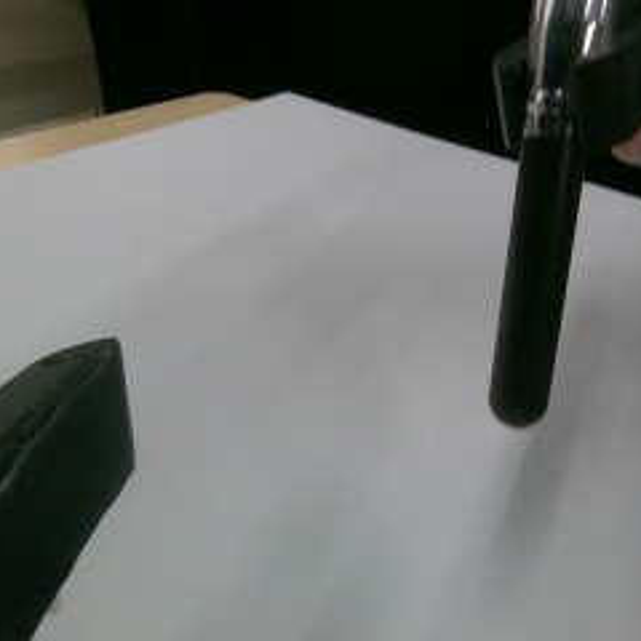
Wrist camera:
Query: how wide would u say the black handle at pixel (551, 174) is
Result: Maybe 1.6 cm.
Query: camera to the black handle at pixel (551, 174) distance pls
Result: I'd estimate 14.4 cm.
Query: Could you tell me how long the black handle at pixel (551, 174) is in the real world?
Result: About 7.6 cm, I think.
